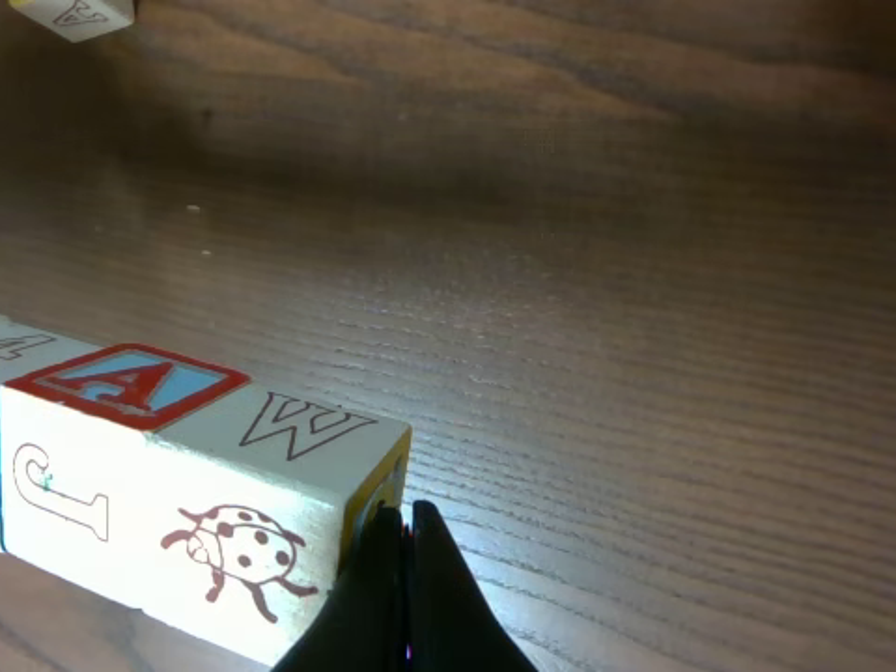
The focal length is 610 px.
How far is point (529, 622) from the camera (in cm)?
20.3
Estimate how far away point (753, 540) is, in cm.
18.5
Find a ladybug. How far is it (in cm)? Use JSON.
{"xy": [238, 542], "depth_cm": 8.6}
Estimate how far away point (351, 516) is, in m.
0.084
